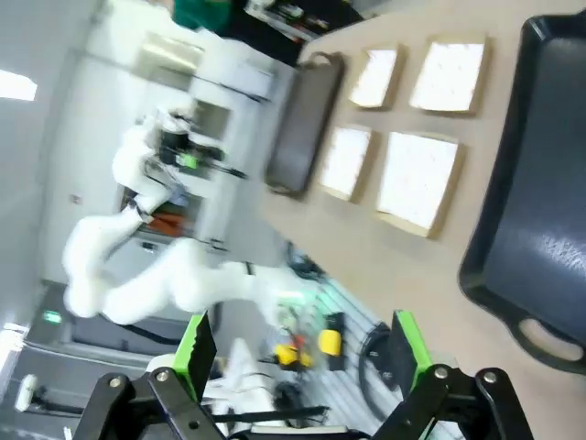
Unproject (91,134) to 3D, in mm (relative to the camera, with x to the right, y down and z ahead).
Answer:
(-2450, -1106, 3319)

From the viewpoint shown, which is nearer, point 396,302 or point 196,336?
point 196,336

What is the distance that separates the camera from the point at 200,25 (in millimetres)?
2300

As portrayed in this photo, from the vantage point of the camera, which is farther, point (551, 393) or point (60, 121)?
point (60, 121)

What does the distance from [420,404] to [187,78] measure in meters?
4.172

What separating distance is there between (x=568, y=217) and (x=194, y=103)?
4031 mm

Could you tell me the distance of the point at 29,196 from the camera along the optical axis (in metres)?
2.757

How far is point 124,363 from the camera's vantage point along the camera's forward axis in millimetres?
3731

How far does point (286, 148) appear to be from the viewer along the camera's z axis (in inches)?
37.22

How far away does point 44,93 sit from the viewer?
2474 mm

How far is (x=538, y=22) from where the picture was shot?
0.945 feet

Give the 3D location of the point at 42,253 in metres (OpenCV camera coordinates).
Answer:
(-3.319, 0.337, 3.430)

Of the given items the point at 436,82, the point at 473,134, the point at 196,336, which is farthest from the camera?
the point at 436,82

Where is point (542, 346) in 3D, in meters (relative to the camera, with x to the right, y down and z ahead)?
(0.252, 0.123, 0.260)

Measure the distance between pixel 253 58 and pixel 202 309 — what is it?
3737 millimetres

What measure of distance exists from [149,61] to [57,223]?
2294 millimetres

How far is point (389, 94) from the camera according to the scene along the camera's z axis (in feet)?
1.867

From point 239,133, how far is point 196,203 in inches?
40.39

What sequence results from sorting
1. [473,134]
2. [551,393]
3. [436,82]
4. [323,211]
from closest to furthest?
[551,393] → [473,134] → [436,82] → [323,211]

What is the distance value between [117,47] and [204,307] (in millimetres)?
3789

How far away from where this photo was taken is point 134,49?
3.225 metres

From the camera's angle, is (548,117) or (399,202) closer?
(548,117)

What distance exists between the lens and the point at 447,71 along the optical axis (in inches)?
17.78
